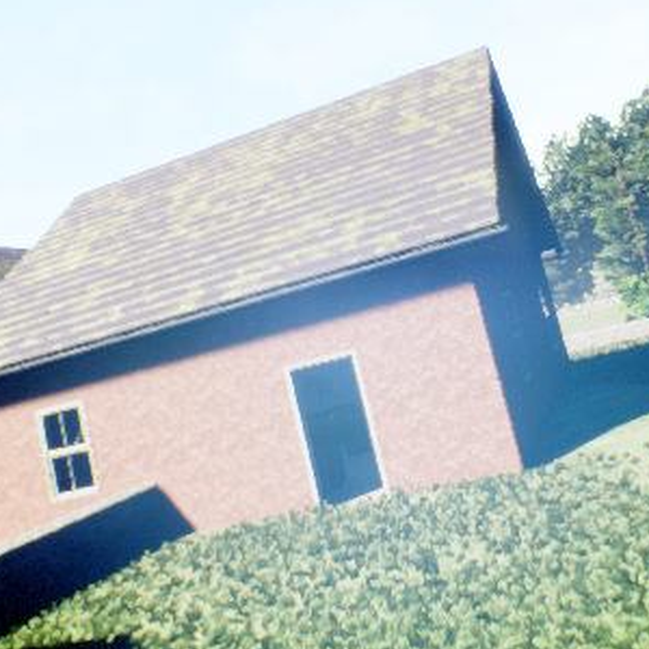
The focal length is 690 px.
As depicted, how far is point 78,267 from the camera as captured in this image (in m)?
15.0

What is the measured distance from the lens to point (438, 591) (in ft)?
19.7

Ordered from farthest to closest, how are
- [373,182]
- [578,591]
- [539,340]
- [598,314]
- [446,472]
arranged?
[598,314] > [539,340] > [373,182] > [446,472] > [578,591]

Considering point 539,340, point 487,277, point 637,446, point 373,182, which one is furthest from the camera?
point 539,340

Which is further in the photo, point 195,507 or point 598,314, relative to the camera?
point 598,314

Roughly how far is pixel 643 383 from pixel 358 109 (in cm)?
834

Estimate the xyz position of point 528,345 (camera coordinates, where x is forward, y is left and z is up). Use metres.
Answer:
(12.98, -3.94, -0.37)

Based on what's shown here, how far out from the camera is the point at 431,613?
564cm

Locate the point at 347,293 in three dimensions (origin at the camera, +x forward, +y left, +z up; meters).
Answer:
(10.51, -0.38, 0.51)

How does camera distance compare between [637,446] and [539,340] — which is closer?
[637,446]

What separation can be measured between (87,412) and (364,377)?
5.12 meters

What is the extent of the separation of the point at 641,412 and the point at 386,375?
14.3ft

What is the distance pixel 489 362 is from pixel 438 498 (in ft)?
6.53

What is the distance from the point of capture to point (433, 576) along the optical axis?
21.3ft

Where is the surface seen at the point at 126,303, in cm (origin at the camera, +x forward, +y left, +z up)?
(1261, 339, 42)

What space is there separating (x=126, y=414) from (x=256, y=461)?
2.52 meters

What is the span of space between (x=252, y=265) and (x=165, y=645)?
6.13 m

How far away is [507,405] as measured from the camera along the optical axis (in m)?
9.78

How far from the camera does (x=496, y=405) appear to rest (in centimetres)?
970

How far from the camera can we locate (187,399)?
11.8m

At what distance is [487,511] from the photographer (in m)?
8.08

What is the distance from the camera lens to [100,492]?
12.6 meters

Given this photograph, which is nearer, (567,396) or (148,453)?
(148,453)
